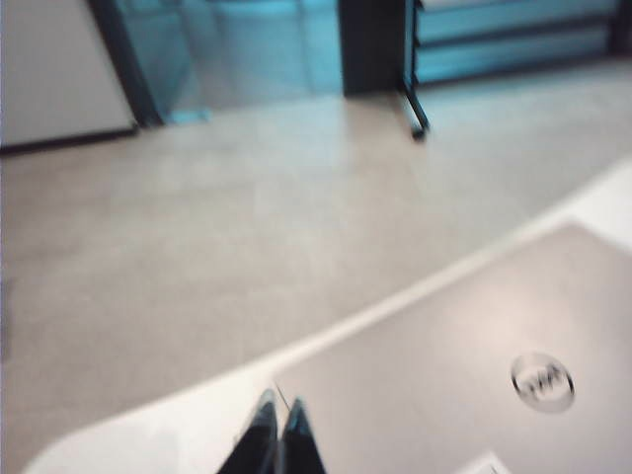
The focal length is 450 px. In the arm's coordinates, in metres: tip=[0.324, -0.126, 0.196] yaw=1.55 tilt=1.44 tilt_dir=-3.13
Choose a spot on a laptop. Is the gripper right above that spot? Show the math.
Laptop: pixel (501, 374)
Going straight down, the gripper lands: below the image
Gap right in the image ~ 0.103 m
Gap up in the image ~ 0.150 m
Image right, in the arm's axes = (cos(yaw), sin(yaw)) = (cos(1.55), sin(1.55)) = (0.021, 1.000)
Image up, in the arm's axes = (-sin(yaw), cos(yaw)) = (-1.000, 0.021)
Move = gap right * image right + gap up * image up = 0.103 * (0.021, 1.000) + 0.150 * (-1.000, 0.021) = (-0.148, 0.106) m
New position = tip + move = (0.324, -0.126) + (-0.148, 0.106) = (0.176, -0.020) m
Length of the move = sqrt((-0.148)**2 + 0.106**2) = 0.182 m
Lined up (within 0.02 m)? 0.182 >= 0.02, so no
